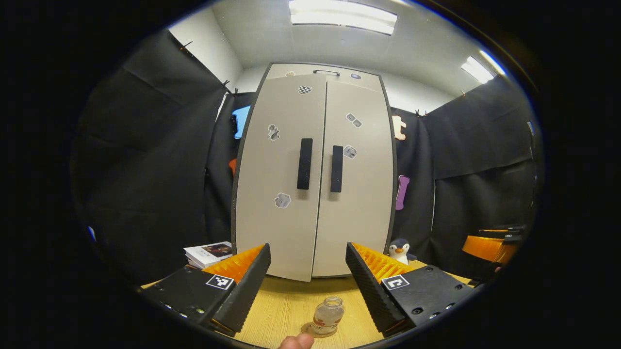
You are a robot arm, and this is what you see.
From where the picture was taken, pixel (257, 283) is about 3.6in away.
From where the picture was taken, pixel (358, 255) is about 4.5in away.
From where the picture was taken, pixel (242, 74) is about 63.2in away.
From where the picture was taken, pixel (224, 275) is about 2.9in away.
From where the picture was taken, pixel (278, 282) is about 18.9in away.
From where the picture was taken, pixel (312, 168) is about 15.9in away.
